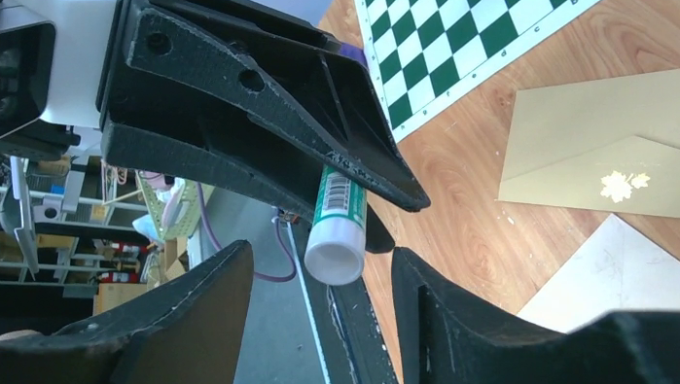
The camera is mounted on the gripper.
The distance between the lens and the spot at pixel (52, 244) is 406.5 cm.
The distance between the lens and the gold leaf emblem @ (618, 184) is 32.8 cm.
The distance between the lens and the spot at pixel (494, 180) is 41.7 cm.
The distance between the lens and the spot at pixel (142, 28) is 13.5 cm.
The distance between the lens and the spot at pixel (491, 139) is 42.7 cm.
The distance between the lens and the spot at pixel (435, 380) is 8.3 cm.
